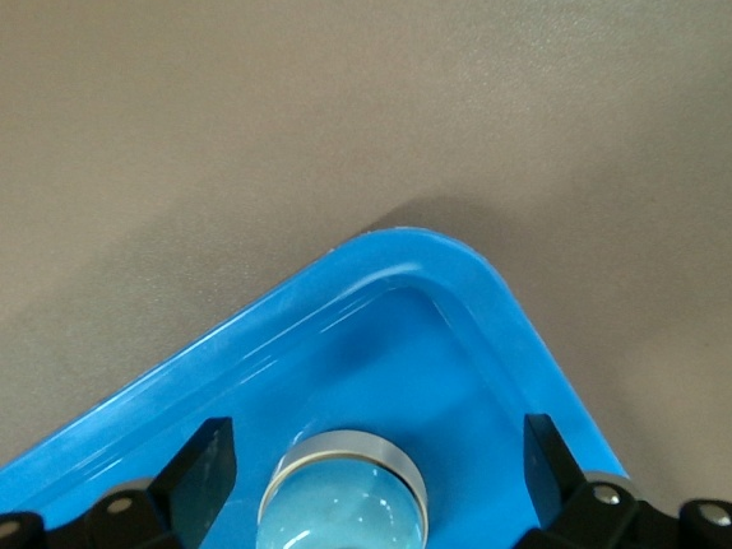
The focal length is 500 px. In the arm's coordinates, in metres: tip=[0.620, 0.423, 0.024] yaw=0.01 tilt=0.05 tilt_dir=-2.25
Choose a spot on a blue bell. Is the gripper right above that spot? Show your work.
Blue bell: pixel (343, 498)
Going straight down, the gripper lands at: (383, 393)
Offset right in the picture: about -0.011 m
Offset up in the picture: about -0.021 m
Picture right, in the arm's axes = (cos(yaw), sin(yaw)) = (cos(0.01), sin(0.01)) = (1.000, 0.010)
Picture up, in the arm's axes = (-sin(yaw), cos(yaw)) = (-0.010, 1.000)
Move = offset right * picture right + offset up * picture up = -0.011 * (1.000, 0.010) + (-0.021) * (-0.010, 1.000) = (-0.011, -0.021) m
Target = tip + move = (0.620, 0.423) + (-0.011, -0.021) = (0.609, 0.402) m
Length of the move = sqrt((-0.011)^2 + (-0.021)^2) = 0.024 m
Lined up (within 0.02 m)? 0.024 >= 0.02, so no
